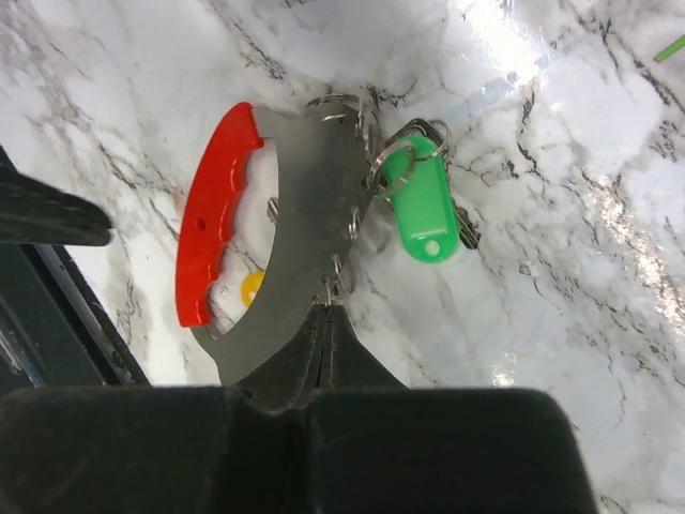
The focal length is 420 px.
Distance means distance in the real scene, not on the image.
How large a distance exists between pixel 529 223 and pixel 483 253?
0.064 ft

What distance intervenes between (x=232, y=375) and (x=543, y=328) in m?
0.144

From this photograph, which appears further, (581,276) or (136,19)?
(136,19)

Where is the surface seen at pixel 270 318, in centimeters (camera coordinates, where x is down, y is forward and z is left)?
(2.6, 18.6, 3.3)

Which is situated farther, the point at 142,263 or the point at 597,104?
the point at 142,263

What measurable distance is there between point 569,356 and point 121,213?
223 millimetres

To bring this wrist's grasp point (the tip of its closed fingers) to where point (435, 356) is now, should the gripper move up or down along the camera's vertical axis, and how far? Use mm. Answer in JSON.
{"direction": "down", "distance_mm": 21}

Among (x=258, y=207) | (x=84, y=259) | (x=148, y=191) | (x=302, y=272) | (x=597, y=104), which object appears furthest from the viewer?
(x=84, y=259)

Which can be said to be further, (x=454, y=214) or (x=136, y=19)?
(x=136, y=19)

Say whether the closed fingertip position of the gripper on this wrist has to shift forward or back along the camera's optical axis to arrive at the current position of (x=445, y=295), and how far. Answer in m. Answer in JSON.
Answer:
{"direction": "forward", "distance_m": 0.020}

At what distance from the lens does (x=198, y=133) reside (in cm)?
19.3

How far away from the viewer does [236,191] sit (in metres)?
0.183

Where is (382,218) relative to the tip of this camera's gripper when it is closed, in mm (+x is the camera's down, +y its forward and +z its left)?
(-36, 22, -21)

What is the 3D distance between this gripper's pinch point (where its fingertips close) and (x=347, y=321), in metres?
0.026

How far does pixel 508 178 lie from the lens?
150 millimetres

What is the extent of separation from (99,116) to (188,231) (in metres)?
0.080

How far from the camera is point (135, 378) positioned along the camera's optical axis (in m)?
0.257

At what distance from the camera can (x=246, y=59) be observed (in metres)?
0.175

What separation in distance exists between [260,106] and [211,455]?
0.549 feet

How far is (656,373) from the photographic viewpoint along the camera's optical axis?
0.148 metres

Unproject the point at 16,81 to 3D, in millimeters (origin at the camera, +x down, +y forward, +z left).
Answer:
(-97, 228, 180)

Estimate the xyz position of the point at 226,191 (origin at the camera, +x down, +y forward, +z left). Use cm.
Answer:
(-3.0, 18.4, 5.2)

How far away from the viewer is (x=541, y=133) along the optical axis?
14.3 cm

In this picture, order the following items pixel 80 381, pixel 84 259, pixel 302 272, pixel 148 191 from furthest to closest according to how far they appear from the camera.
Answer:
pixel 80 381, pixel 84 259, pixel 148 191, pixel 302 272

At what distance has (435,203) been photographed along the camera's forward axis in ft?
0.503

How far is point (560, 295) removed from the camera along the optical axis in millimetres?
154

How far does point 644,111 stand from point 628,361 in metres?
0.086
